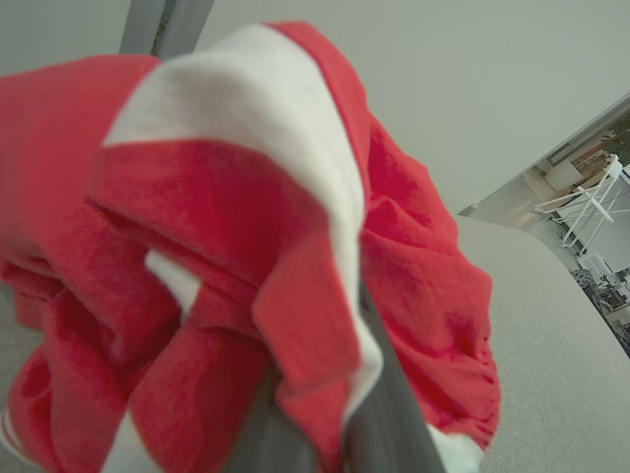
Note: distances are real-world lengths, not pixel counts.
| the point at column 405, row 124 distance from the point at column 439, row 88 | 9.0 cm |
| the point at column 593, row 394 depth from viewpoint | 38.6 cm |
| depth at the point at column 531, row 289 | 48.4 cm |
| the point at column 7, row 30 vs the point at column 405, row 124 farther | the point at column 405, row 124 |
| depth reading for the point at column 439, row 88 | 59.5 cm |
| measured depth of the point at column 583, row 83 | 70.4 cm |
